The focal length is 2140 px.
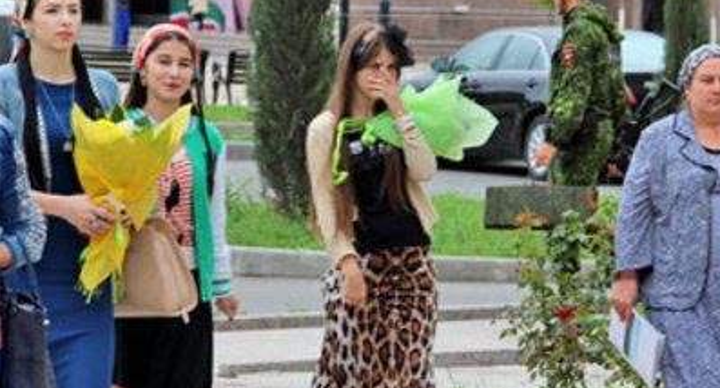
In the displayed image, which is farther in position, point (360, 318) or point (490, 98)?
point (490, 98)

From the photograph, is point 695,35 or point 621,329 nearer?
point 621,329

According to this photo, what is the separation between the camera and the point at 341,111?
26.0ft

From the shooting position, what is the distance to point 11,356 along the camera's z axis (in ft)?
18.3

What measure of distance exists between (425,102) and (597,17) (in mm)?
3475

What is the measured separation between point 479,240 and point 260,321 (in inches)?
161

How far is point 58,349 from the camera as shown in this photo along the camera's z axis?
20.7ft

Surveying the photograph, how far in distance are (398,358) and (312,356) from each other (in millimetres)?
3923

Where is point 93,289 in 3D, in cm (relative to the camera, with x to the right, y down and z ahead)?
(-78, 28, 628)

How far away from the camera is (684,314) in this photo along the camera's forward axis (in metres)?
7.66

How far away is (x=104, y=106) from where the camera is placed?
656 centimetres

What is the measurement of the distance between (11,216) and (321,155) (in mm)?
2311

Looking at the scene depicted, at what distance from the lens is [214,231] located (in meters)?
7.04

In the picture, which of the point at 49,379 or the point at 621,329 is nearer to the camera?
the point at 49,379

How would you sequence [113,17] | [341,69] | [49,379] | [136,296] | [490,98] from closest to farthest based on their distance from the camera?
[49,379]
[136,296]
[341,69]
[490,98]
[113,17]

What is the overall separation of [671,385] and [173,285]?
81.1 inches

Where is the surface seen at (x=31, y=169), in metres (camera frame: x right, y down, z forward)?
(-0.98, -0.07, 6.40)

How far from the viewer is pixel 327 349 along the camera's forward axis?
25.9 ft

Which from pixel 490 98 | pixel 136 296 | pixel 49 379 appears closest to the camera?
pixel 49 379

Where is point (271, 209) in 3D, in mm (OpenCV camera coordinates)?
(-732, 127, 17653)

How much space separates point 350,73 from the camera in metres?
7.89

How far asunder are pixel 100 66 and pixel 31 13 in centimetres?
2666

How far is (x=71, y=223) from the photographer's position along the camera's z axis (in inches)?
250
